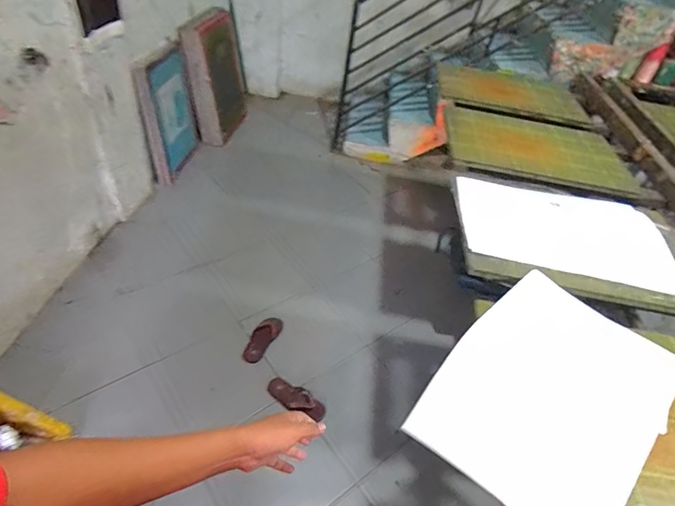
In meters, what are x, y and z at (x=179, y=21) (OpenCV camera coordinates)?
(-0.833, -1.220, 2.257)

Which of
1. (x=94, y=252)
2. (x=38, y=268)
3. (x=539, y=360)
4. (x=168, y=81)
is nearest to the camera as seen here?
(x=539, y=360)

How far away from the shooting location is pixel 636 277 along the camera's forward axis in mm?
1061

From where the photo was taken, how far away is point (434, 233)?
2.163m

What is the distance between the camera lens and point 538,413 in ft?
2.412

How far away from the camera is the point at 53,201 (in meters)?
1.508

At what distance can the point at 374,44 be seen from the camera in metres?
2.598

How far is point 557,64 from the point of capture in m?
2.452

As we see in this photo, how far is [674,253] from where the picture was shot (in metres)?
1.065

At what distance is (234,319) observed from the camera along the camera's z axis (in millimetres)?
1946

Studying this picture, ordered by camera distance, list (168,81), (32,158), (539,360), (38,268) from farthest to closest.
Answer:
(168,81), (38,268), (32,158), (539,360)

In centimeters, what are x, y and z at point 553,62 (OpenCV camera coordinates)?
(121.9, -107.4, 243.7)

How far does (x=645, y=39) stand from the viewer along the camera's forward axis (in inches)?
88.17

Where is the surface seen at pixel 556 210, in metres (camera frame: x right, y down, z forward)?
(0.597, -0.114, 1.173)

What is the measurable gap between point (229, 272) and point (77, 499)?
1.712m

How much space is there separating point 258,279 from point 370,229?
68.4 cm

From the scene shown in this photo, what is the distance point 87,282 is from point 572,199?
187.0 centimetres

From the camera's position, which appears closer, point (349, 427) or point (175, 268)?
point (349, 427)

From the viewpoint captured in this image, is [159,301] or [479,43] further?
[479,43]

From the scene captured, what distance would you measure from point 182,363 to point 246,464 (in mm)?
1257

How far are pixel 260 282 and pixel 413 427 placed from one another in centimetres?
144.0

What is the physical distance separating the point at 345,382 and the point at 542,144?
1128mm

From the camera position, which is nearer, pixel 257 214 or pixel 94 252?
pixel 94 252
